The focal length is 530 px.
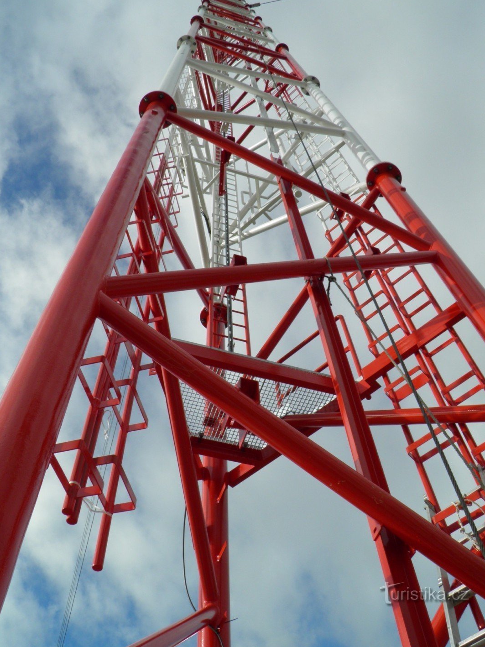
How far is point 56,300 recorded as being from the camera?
313 centimetres

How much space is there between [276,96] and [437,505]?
752 centimetres

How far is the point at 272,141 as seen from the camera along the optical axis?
8.01m

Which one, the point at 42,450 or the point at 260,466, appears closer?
the point at 42,450

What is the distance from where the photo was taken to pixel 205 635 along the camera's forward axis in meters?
4.49

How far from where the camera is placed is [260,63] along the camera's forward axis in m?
10.0

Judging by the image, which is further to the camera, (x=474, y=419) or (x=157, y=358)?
(x=474, y=419)

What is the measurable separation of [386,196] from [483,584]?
177 inches

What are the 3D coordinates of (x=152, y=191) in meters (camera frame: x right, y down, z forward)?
(-1.05, -1.54, 6.17)

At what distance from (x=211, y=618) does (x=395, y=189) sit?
16.0 feet

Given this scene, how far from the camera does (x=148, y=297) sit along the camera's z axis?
5.53m

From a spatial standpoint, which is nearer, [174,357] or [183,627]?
[174,357]

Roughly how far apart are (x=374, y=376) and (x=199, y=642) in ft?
9.66

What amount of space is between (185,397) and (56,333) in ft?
8.46

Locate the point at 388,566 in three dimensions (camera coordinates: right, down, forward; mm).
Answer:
(815, 1358, 3009)

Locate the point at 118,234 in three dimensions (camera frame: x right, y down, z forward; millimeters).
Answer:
(-902, -648, 3855)

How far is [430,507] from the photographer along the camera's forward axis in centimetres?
459

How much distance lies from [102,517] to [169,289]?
7.55ft

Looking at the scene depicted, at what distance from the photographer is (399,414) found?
505cm

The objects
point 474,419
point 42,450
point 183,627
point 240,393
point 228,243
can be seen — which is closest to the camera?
point 42,450

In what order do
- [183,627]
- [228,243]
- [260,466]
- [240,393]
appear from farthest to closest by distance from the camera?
[228,243] > [260,466] > [183,627] > [240,393]

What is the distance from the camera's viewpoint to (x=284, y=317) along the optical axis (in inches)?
235

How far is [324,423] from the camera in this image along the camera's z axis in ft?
16.9
